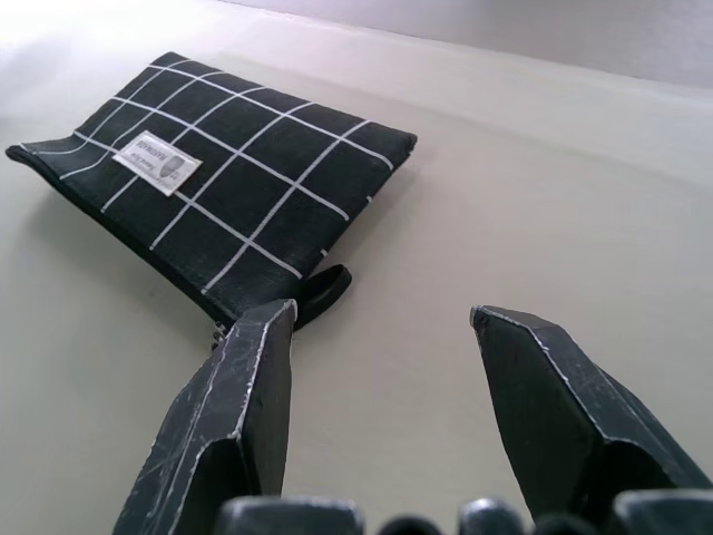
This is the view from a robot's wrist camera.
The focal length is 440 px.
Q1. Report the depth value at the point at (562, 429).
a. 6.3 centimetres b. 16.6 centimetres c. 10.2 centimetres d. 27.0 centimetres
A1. a. 6.3 centimetres

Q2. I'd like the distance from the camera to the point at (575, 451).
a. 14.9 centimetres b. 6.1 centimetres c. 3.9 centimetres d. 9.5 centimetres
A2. b. 6.1 centimetres

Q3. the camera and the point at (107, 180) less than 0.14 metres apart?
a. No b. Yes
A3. a. No

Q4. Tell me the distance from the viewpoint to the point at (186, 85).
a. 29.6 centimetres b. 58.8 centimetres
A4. a. 29.6 centimetres

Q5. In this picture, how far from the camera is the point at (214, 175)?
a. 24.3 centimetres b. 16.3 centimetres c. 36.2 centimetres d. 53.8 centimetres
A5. a. 24.3 centimetres

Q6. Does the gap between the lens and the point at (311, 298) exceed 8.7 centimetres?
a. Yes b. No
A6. a. Yes

